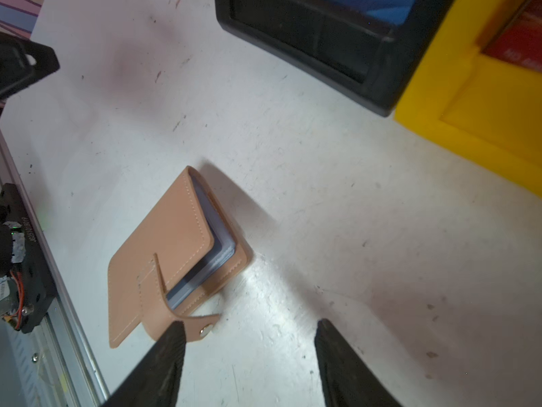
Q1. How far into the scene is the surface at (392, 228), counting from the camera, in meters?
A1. 0.12 meters

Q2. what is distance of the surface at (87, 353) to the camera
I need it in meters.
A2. 0.21 meters

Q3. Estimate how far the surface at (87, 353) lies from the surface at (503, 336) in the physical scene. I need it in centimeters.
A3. 31 centimeters

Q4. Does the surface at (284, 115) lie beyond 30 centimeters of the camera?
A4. No

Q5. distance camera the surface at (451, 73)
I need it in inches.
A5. 3 inches

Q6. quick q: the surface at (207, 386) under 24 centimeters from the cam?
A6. Yes

